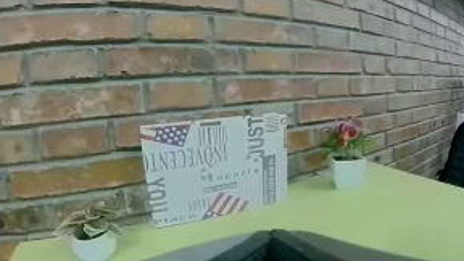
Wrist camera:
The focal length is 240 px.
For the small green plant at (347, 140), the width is 0.089 m.
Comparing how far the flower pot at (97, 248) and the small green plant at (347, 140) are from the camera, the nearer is the flower pot.
